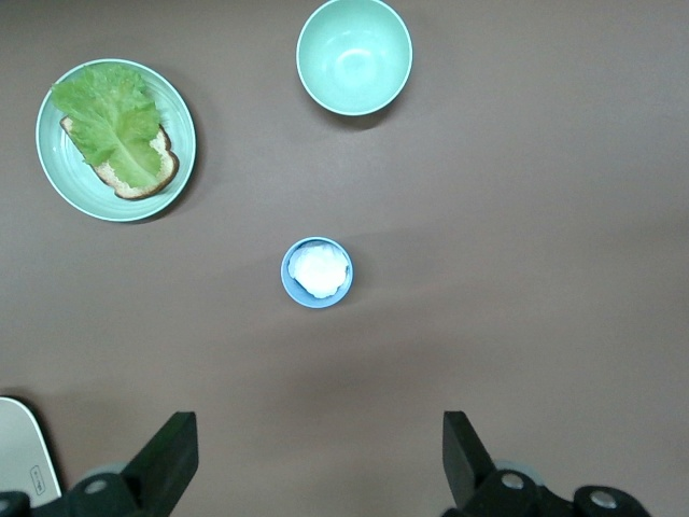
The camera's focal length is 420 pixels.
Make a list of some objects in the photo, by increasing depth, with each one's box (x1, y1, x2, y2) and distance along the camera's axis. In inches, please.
green lettuce leaf: [52, 64, 161, 187], 19.8 in
mint green bowl: [296, 0, 412, 115], 20.4 in
bread slice: [60, 116, 179, 200], 20.7 in
mint green plate: [36, 59, 196, 222], 20.9 in
small blue bowl: [281, 237, 354, 309], 21.1 in
white cream: [287, 242, 348, 298], 21.7 in

